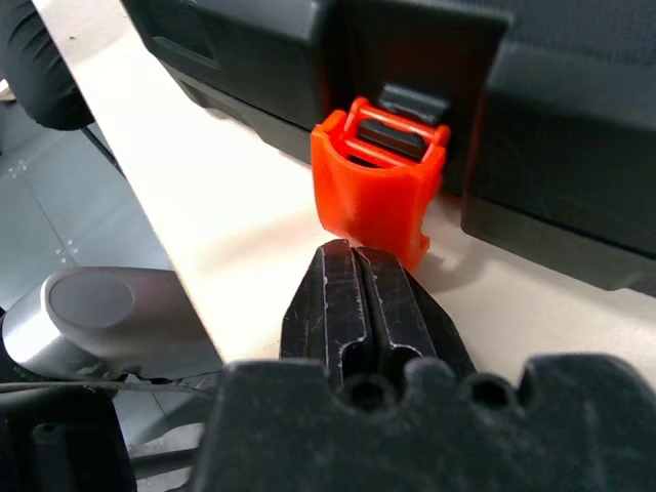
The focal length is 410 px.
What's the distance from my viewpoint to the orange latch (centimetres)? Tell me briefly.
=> About 8.7 centimeters.
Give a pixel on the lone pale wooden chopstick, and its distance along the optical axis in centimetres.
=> I can't find the lone pale wooden chopstick in this picture.
